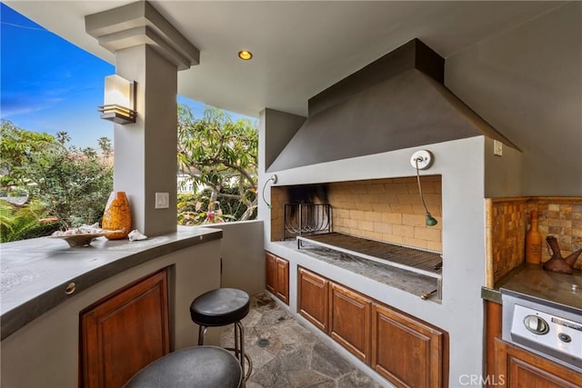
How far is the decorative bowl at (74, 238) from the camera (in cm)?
128.6
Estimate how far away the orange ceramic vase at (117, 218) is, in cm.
158.3
